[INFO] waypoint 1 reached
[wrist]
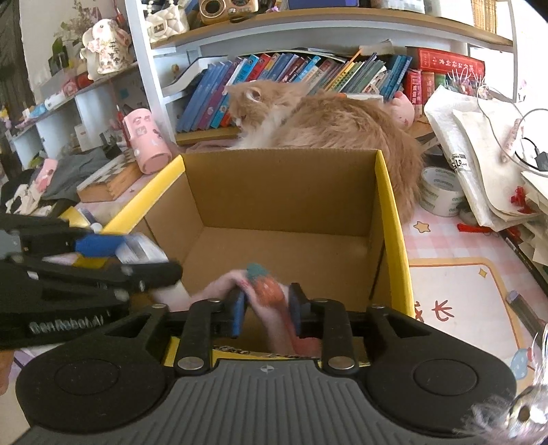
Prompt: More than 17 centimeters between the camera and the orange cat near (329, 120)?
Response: Yes

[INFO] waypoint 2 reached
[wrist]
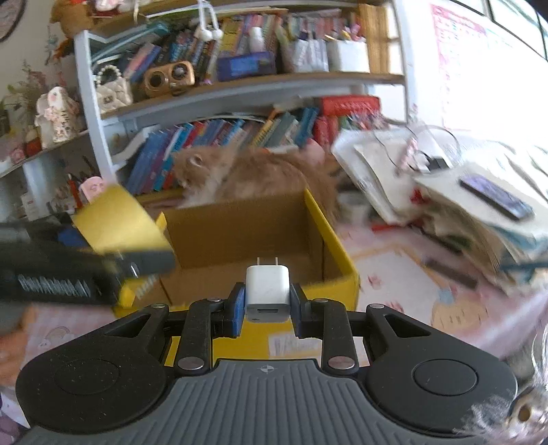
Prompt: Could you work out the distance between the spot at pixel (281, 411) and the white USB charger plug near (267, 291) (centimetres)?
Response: Approximately 8.2 centimeters

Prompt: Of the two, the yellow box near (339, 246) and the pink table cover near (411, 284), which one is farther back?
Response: The pink table cover

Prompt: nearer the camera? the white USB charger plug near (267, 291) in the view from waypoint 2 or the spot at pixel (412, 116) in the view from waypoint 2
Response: The white USB charger plug near (267, 291) in the view from waypoint 2

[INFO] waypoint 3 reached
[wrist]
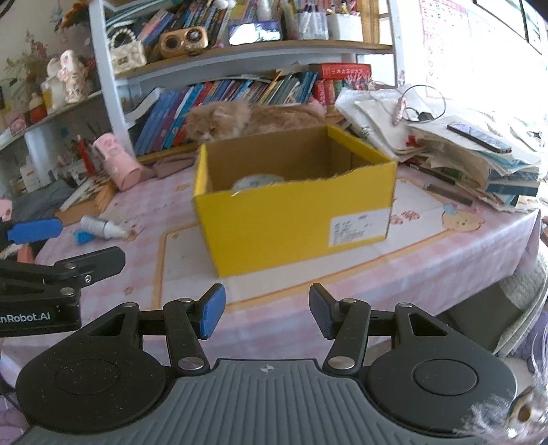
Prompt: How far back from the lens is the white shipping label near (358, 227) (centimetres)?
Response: Approximately 31.0 centimeters

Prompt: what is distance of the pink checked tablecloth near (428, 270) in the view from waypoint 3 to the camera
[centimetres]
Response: Approximately 28.3 centimeters

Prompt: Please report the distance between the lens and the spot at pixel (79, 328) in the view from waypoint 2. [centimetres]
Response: Approximately 32.4 centimeters

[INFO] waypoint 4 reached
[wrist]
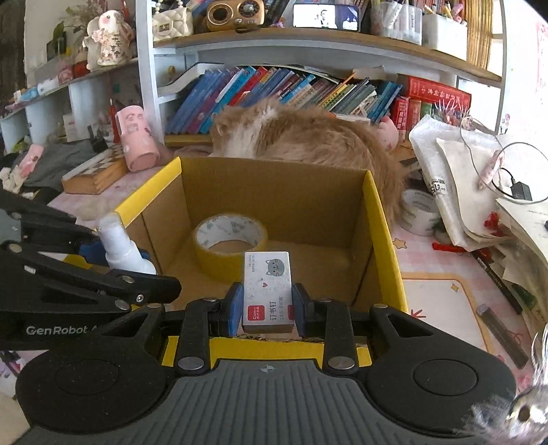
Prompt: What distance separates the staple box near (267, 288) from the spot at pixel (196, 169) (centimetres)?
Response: Approximately 22.1 centimeters

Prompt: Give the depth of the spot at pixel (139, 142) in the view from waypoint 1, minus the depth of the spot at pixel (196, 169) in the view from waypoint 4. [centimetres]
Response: 22.3 centimeters

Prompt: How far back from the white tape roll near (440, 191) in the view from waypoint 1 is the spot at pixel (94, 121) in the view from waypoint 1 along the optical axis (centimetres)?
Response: Approximately 46.4 centimeters

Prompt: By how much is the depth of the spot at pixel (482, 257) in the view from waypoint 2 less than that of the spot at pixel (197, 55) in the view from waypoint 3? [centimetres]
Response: 26.0 centimeters

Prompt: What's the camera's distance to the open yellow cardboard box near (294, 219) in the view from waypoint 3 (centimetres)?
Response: Approximately 28.2 centimeters

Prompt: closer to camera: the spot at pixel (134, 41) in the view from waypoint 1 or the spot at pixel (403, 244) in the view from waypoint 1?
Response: The spot at pixel (403, 244) in the view from waypoint 1

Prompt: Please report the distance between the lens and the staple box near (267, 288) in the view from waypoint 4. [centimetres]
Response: Approximately 13.4 centimeters

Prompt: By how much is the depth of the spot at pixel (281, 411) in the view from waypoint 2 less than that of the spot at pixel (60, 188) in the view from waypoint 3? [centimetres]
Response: 53.1 centimeters

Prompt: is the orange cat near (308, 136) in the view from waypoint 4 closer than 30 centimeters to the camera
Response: No

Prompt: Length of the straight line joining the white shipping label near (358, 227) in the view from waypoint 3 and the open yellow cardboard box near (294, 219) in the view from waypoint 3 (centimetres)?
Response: Approximately 9.0 centimeters

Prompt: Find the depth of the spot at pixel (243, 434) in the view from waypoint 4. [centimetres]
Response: Approximately 3.6 centimeters

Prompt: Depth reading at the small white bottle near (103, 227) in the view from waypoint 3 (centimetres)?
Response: Approximately 40.3 centimeters

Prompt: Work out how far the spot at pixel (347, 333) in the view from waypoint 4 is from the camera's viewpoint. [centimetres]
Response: Approximately 6.9 centimeters

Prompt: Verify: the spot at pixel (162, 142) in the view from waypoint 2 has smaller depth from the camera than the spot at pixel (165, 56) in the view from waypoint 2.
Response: No

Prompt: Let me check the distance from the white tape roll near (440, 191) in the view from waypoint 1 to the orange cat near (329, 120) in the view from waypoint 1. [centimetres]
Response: Approximately 19.2 centimeters

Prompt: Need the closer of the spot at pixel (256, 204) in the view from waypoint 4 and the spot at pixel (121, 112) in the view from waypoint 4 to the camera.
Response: The spot at pixel (256, 204) in the view from waypoint 4

